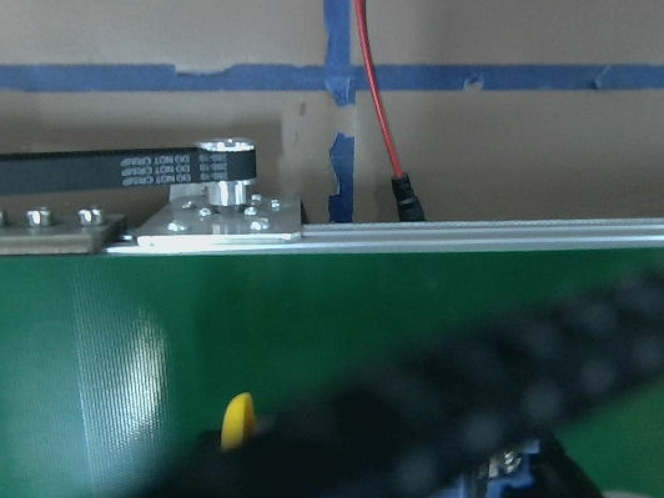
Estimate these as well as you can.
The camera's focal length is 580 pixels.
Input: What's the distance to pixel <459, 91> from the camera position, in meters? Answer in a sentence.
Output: From where the picture was taken, pixel <459, 91> is about 0.230 m away.
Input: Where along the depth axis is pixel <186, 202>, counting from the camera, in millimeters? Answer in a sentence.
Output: The camera is separated from pixel <186, 202> by 209 mm.
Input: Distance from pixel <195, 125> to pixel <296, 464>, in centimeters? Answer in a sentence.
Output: Going straight from pixel <296, 464> to pixel <195, 125> covers 15.1 cm.
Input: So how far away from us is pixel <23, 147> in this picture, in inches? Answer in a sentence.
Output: Pixel <23, 147> lies at roughly 8.8 in from the camera.
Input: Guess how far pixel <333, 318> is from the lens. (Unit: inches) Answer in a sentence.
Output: From where the picture was taken, pixel <333, 318> is about 6.8 in away.
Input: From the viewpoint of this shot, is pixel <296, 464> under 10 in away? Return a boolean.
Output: true
